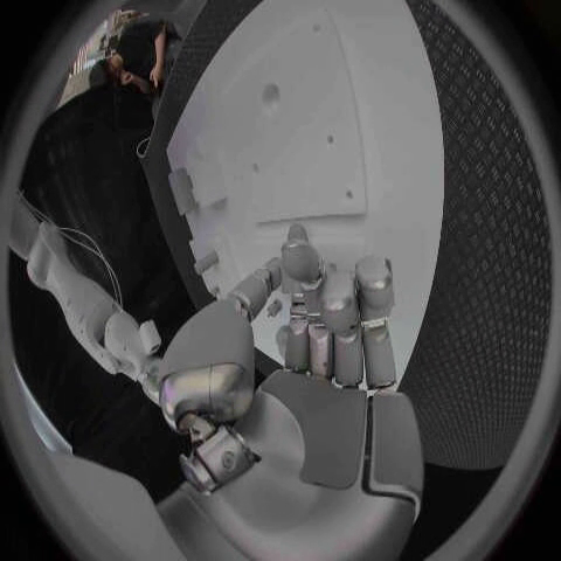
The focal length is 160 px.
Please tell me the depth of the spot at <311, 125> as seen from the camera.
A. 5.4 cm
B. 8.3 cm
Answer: B. 8.3 cm
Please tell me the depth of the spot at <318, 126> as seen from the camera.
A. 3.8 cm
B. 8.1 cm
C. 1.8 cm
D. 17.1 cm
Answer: B. 8.1 cm
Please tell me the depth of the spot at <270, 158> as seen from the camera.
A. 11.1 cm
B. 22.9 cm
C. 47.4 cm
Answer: A. 11.1 cm
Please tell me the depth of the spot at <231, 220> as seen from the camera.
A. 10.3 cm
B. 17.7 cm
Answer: B. 17.7 cm
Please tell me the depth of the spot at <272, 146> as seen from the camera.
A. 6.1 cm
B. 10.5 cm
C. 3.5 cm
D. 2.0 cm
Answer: B. 10.5 cm
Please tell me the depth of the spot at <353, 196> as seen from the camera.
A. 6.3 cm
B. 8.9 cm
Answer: B. 8.9 cm
